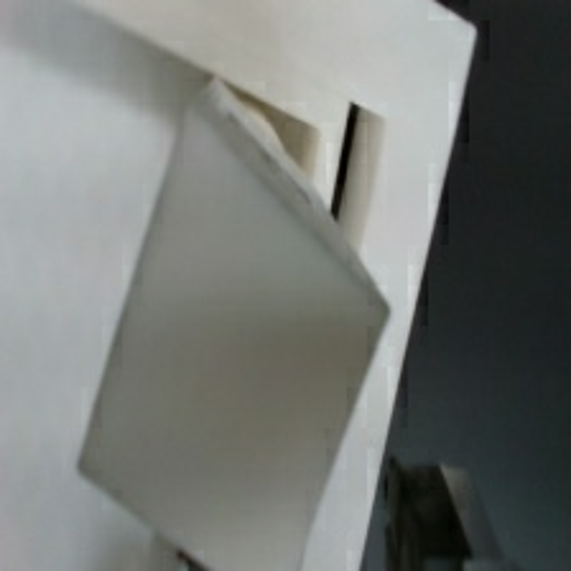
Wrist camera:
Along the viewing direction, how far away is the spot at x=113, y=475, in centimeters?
6.2cm.
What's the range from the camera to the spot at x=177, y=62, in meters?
It's about 0.130m away.
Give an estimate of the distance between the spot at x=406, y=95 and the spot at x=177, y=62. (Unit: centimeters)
approx 7.2cm
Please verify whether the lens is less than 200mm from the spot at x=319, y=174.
yep
